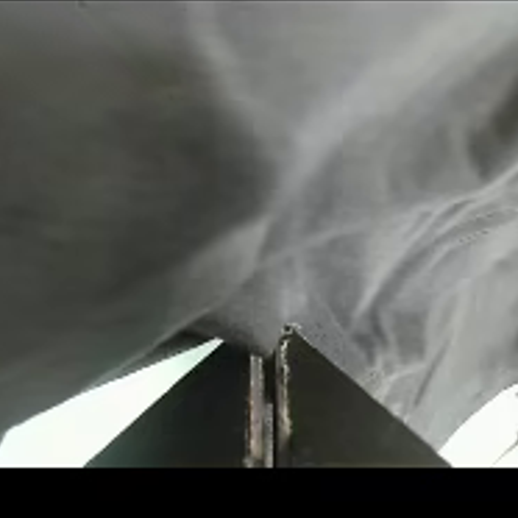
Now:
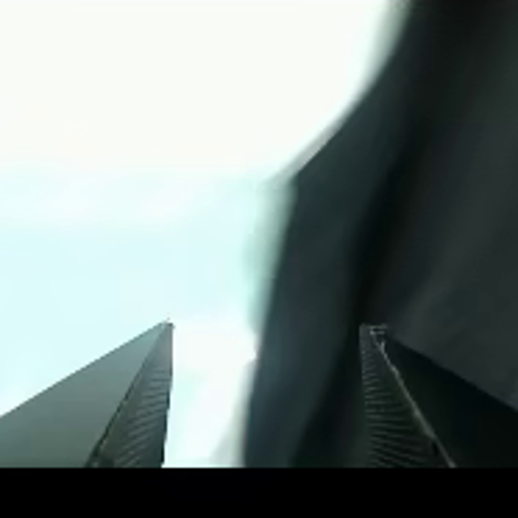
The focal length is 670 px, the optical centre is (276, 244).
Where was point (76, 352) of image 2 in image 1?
out of view
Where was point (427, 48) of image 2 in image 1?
out of view
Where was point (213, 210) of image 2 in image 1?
out of view
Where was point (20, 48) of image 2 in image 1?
out of view
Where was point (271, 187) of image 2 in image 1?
out of view
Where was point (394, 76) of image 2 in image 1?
out of view
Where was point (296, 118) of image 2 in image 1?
out of view
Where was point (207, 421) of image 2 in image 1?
out of view
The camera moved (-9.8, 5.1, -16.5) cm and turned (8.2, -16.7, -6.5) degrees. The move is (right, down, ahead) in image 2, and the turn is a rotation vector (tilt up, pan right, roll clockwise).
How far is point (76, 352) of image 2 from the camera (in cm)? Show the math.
In image 1: out of view, so can't triangulate
Depth: about 26.2 cm
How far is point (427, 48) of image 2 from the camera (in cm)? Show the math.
In image 1: out of view, so can't triangulate
Depth: about 27.7 cm
